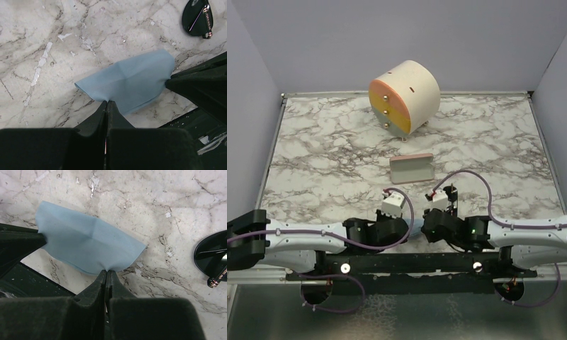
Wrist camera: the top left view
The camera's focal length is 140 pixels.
To pick up the light blue cloth located at x=131, y=79, how wide is it across? -> 0.064 meters.
Roughly how long would you say the light blue cloth located at x=131, y=79 is? -> 0.106 meters.
What's the depth of the light blue cloth located at x=131, y=79 in this frame? -> 0.165 meters.
